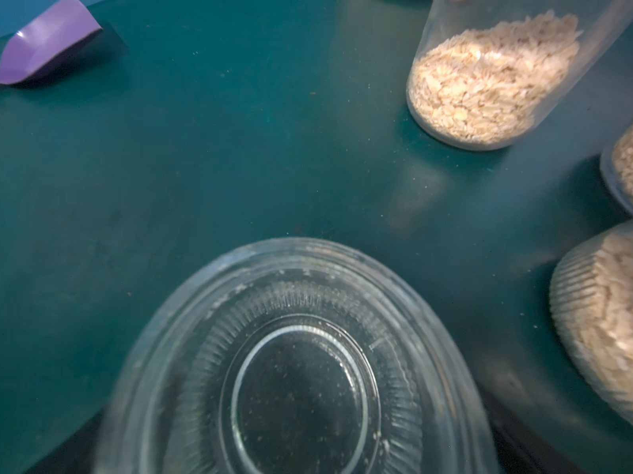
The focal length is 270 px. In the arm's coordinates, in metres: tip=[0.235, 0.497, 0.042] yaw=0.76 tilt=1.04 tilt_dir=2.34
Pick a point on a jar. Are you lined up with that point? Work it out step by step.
Jar: at (502, 58)
Where the gripper would land if lowered straight down: (298, 379)
Error right in the picture ≈ 0.097 m
Error up in the picture ≈ 0.120 m
Picture right, in the arm's axes = (cos(yaw), sin(yaw)) = (cos(0.76), sin(0.76)) = (0.725, 0.689)
Picture up, in the arm's axes = (-sin(yaw), cos(yaw)) = (-0.689, 0.725)
Move = error right * picture right + error up * picture up = 0.097 * (0.725, 0.689) + 0.120 * (-0.689, 0.725) = (-0.012, 0.154) m
Target = tip + move = (0.235, 0.497) + (-0.012, 0.154) = (0.223, 0.651) m
Length of the move = sqrt((-0.012)^2 + 0.154^2) = 0.154 m
Lined up (within 0.02 m)? 0.154 >= 0.02, so no
